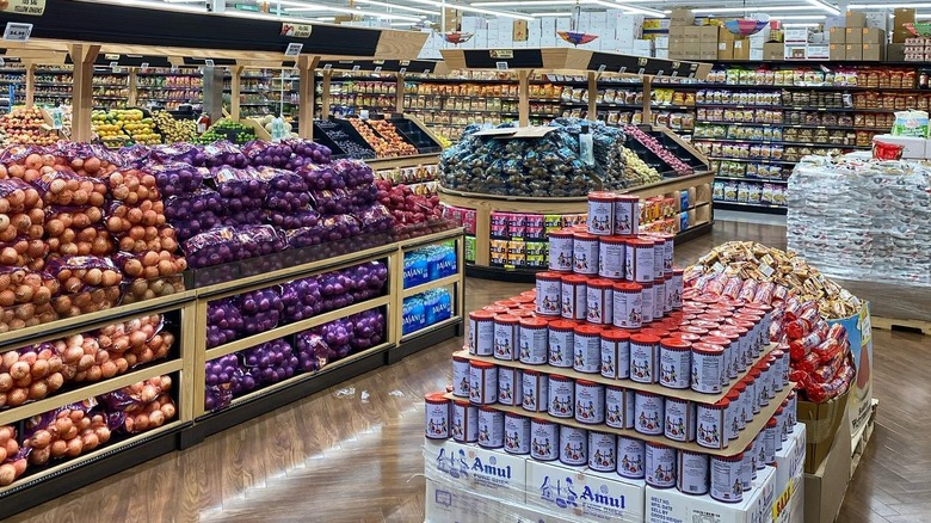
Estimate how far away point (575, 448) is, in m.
2.822
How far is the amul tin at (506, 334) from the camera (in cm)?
291.2
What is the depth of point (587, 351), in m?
2.785
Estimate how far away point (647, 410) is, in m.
2.689
